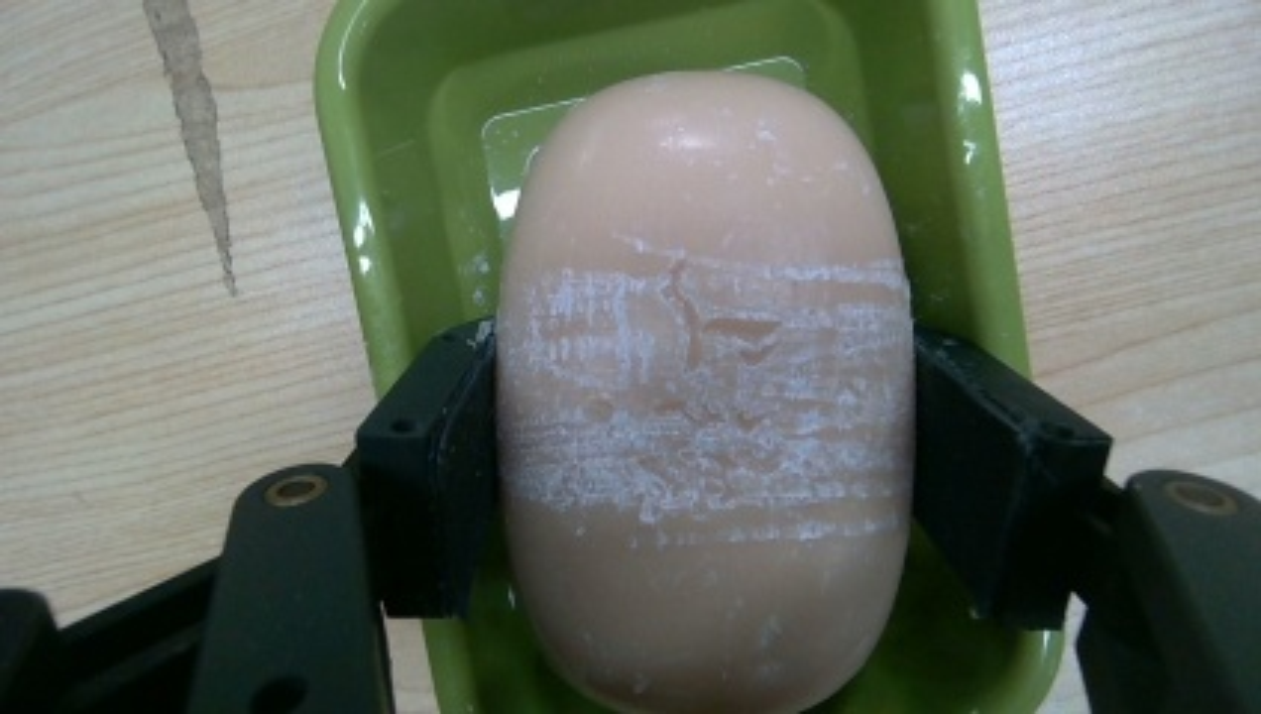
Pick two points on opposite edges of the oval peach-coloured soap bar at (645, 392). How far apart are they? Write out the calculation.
Actual span ≈ 5.1 cm
Endpoints: (498, 392), (911, 392)
Apparent span = 911 - 498 = 413 px
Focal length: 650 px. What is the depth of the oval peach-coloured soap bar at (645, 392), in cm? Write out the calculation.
Distance = focal length · actual span / apparent span = 650 · 5.1 / 413 = 8.0 cm
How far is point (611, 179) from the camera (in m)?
0.078
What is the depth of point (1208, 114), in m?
0.120
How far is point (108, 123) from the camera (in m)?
0.133
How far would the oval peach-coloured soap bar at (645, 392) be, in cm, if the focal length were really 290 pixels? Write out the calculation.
Distance = focal length · actual span / apparent span = 290 · 5.1 / 413 = 3.6 cm
